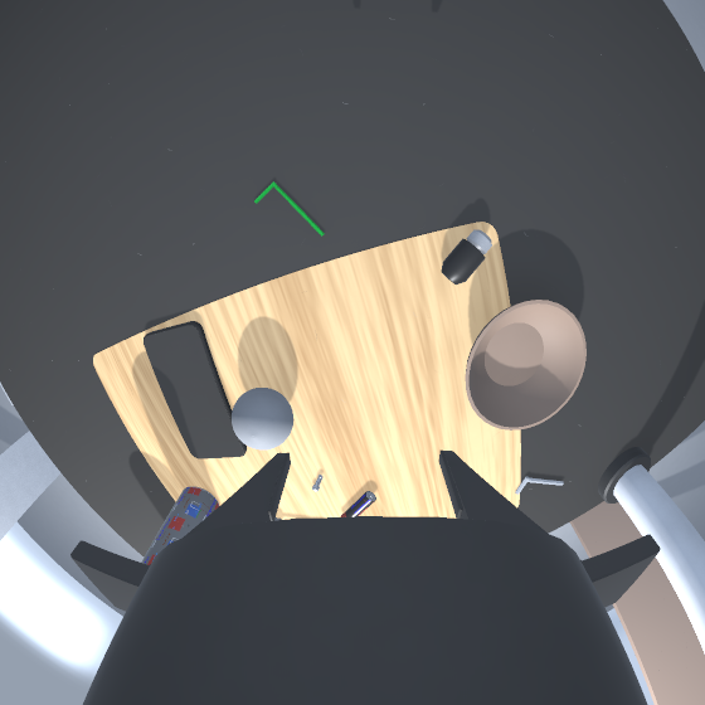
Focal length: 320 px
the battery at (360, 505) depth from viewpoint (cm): 32
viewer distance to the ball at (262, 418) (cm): 24
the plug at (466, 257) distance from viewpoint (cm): 22
